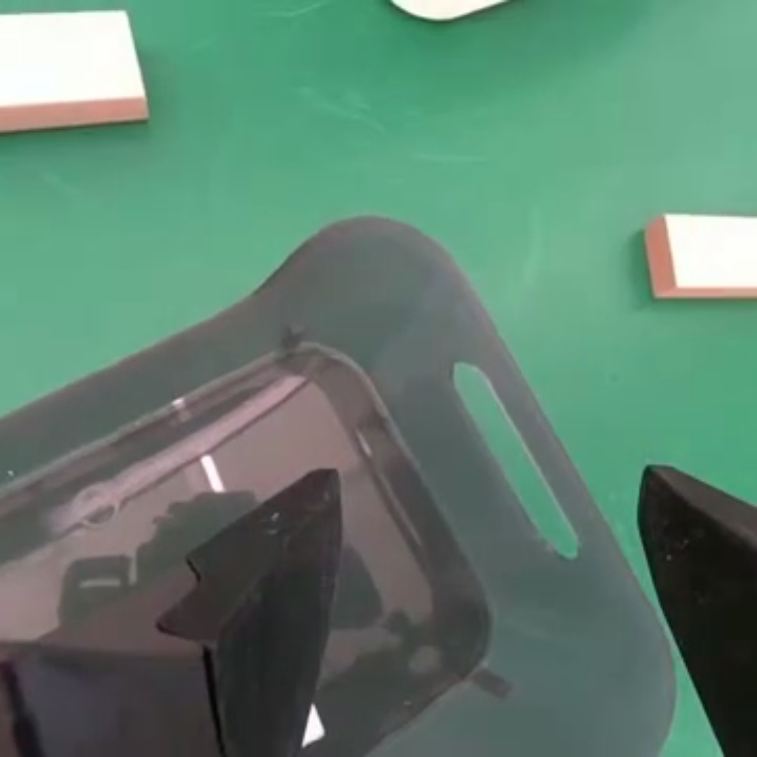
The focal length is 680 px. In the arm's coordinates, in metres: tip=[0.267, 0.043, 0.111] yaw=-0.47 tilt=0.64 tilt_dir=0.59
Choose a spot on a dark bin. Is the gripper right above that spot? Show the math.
Dark bin: pixel (381, 451)
Going straight down, the gripper lands at: (332, 514)
Offset right in the picture ≈ 0.015 m
Offset up in the picture ≈ 0.021 m
Picture right, in the arm's axes = (cos(yaw), sin(yaw)) = (cos(-0.47), sin(-0.47)) = (0.892, -0.453)
Picture up, in the arm's axes = (-sin(yaw), cos(yaw)) = (0.453, 0.892)
Move = offset right × picture right + offset up × picture up = 0.015 × (0.892, -0.453) + 0.021 × (0.453, 0.892) = (0.023, 0.012) m
Goal = tip + move = (0.267, 0.043) + (0.023, 0.012) = (0.290, 0.055) m
Distance to move = √(0.023² + 0.012²) = 0.026 m
Lined up (within 0.02 m)? 0.026 ≥ 0.02, so no
